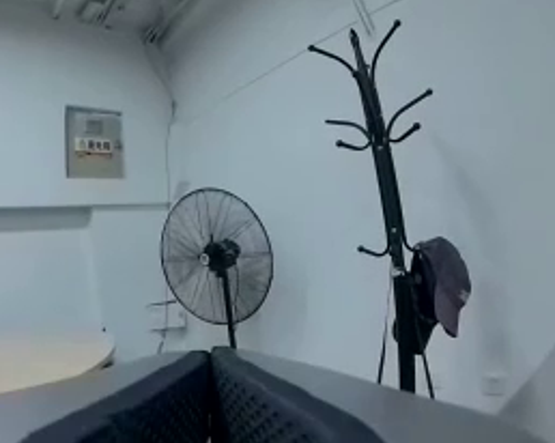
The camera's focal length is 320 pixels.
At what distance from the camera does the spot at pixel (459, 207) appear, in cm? 140.1cm
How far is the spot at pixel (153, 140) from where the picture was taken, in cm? 259.2cm
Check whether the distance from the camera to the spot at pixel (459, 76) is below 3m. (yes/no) yes
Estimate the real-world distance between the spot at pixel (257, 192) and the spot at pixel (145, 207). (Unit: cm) 101.7cm
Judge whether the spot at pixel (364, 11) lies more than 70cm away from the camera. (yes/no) yes
